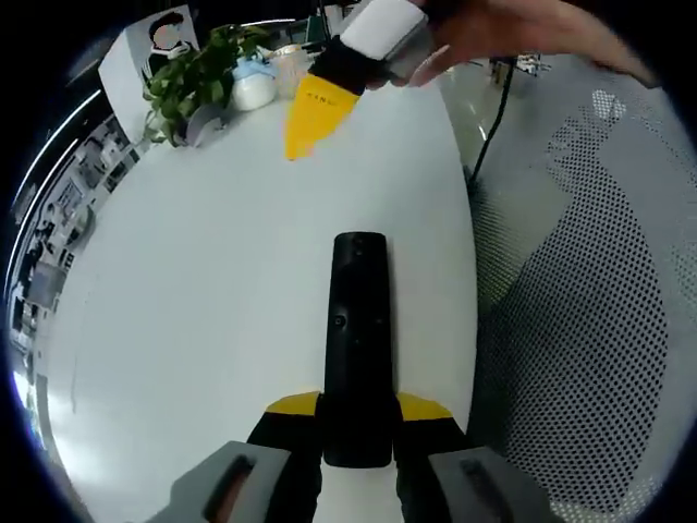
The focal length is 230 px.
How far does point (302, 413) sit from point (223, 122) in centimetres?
60.0

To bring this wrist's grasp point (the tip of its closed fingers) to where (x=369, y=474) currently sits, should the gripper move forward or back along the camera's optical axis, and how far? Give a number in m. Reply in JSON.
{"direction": "back", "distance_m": 0.021}

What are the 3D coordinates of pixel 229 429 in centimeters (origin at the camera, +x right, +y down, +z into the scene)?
(-9.5, 10.9, 12.1)

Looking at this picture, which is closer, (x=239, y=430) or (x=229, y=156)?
(x=239, y=430)

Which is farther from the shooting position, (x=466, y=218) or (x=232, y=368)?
(x=466, y=218)

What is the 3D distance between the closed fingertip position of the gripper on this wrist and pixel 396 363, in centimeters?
2.8

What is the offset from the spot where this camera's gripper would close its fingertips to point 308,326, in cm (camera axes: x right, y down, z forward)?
(-3.3, -1.8, 3.1)

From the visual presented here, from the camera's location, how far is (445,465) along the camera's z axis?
5.0 centimetres

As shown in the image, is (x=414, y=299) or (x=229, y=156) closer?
(x=414, y=299)

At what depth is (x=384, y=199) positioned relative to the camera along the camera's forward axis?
204mm

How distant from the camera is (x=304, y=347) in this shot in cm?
14.8

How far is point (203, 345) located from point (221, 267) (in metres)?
0.074

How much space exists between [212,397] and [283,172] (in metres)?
0.244

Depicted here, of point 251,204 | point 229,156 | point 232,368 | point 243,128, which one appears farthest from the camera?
point 243,128

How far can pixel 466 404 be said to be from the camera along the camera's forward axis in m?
0.119

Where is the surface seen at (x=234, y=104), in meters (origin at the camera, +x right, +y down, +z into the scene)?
(-0.314, -0.439, 0.383)

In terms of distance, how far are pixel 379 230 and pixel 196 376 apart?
0.196 meters

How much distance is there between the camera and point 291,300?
0.165m

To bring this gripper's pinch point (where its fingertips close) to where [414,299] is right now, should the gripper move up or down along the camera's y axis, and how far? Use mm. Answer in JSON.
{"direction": "up", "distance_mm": 37}

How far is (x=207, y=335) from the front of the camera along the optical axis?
0.513 feet

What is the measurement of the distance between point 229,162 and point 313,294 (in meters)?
0.280

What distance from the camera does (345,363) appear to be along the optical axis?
0.112 meters

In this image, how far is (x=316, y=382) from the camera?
136mm

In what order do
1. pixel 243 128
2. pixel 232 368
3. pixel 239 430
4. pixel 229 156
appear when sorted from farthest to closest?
pixel 243 128 → pixel 229 156 → pixel 232 368 → pixel 239 430

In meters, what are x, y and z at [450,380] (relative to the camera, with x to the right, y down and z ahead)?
(0.057, 0.063, 0.127)

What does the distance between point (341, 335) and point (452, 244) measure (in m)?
0.116

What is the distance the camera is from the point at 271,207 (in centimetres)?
21.5
